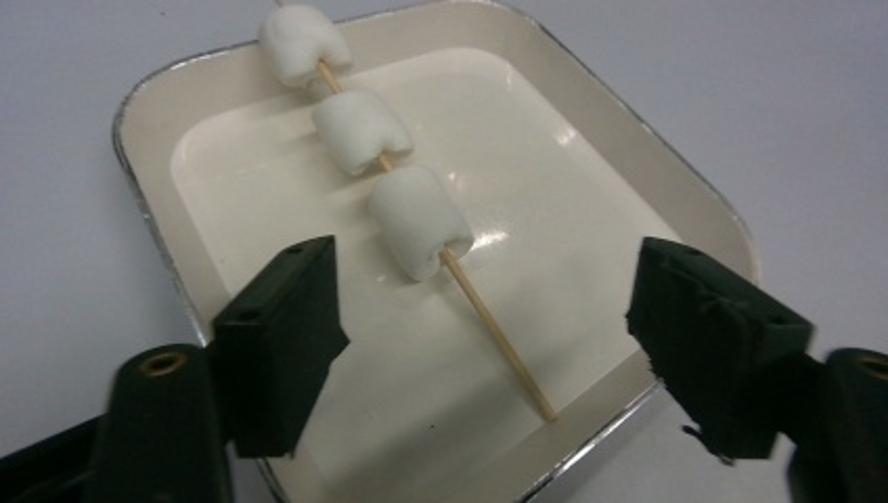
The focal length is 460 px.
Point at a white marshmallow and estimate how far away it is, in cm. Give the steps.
Position in the image: (424, 225)
Edge pixels: (389, 175), (439, 253)
Apparent size = √((439 − 389)² + (253 − 175)²) = 93 px
Physical size ≈ 2.6 cm
Distance = focal length × physical size ÷ apparent size = 460 × 2.6 ÷ 93 = 12.9 cm
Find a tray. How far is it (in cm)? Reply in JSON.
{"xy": [568, 183], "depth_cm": 16.2}
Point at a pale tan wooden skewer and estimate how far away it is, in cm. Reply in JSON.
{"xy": [384, 162], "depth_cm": 13.2}
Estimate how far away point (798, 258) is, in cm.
16.4
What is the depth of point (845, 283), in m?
0.162
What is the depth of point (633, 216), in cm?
15.8
